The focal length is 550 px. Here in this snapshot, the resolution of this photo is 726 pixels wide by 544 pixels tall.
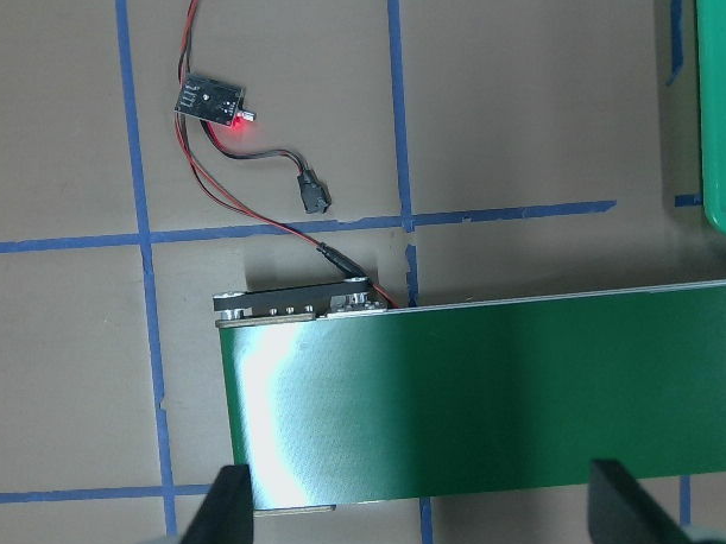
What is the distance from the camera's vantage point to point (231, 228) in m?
0.501

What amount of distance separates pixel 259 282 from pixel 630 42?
38.9 centimetres

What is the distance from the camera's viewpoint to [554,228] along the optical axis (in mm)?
489

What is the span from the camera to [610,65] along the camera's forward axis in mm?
478

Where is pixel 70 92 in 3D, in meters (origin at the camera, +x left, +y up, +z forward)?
(0.262, 0.161, 0.499)

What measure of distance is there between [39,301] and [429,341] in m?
0.362

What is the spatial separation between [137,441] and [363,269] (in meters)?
0.267

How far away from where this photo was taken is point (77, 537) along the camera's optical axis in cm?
52.9

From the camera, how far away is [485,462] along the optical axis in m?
0.432

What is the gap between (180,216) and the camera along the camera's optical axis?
503 mm

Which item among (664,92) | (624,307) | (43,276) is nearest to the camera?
(624,307)

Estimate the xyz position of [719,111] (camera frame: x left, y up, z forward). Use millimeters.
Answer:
(-309, 140, 472)

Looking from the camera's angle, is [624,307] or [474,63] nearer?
[624,307]

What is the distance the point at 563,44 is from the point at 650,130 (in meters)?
0.107

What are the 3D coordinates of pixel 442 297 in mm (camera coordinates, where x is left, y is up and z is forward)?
(-72, -23, 498)

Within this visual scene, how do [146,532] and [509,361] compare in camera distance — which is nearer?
[509,361]

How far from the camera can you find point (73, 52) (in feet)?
1.629

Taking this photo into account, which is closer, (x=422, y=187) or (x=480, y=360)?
(x=480, y=360)

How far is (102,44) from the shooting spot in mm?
495

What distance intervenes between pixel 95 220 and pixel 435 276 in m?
0.313

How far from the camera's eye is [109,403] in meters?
0.518

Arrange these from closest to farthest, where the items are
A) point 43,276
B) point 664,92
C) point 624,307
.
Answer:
point 624,307 < point 664,92 < point 43,276

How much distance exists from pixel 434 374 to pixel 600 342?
131 mm
